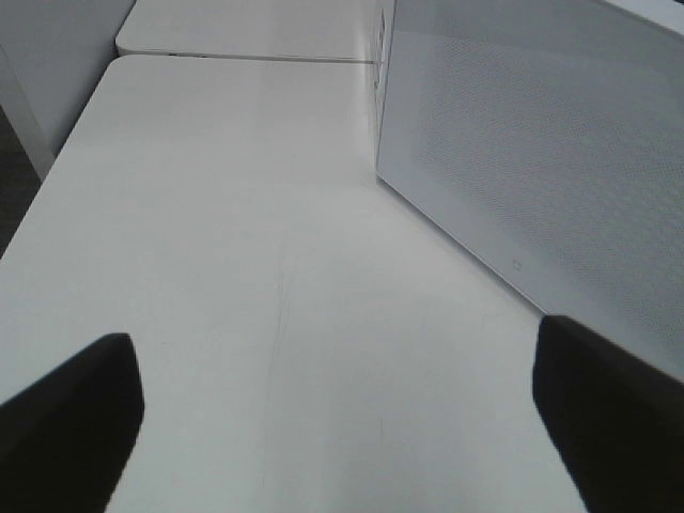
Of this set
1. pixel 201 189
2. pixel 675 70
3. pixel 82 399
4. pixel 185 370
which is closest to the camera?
pixel 82 399

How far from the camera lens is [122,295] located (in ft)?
1.505

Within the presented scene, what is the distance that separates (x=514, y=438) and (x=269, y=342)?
195 millimetres

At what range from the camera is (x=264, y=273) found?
1.563 feet

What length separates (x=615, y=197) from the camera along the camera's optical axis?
1.110 ft

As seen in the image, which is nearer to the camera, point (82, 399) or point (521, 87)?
point (82, 399)

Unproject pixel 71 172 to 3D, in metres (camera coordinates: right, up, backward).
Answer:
(-0.289, 0.065, -0.573)

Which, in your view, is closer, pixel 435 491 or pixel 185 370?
pixel 435 491

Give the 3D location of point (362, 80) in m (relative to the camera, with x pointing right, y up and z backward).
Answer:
(0.031, 0.205, -0.709)

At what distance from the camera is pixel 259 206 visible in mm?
536

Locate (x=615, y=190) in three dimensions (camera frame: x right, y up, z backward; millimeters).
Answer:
(174, 27, -337)

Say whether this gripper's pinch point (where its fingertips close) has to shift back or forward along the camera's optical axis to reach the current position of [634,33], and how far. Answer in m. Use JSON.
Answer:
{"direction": "forward", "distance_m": 0.168}

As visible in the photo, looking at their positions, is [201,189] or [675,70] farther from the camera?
[201,189]

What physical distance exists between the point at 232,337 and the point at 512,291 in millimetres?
243

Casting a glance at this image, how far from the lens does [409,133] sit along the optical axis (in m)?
0.493

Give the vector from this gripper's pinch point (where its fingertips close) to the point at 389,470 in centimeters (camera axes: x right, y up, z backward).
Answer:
(3.3, -12.9, -23.8)

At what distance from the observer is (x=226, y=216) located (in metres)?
0.526

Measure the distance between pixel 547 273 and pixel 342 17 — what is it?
0.582 meters

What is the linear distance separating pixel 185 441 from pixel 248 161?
1.024ft

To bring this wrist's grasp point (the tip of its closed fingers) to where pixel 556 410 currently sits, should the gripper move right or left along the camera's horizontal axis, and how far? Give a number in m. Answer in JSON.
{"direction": "right", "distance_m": 0.046}

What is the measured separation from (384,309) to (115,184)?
318 mm

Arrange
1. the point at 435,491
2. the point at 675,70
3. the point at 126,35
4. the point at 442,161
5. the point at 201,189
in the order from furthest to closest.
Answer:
the point at 126,35 > the point at 201,189 > the point at 442,161 > the point at 435,491 > the point at 675,70

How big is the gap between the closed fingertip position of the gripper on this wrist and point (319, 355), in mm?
305

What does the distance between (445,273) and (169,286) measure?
245 mm

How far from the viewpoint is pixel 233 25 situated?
82.1 cm

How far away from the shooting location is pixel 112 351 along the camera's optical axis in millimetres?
107

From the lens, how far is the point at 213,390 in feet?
1.303
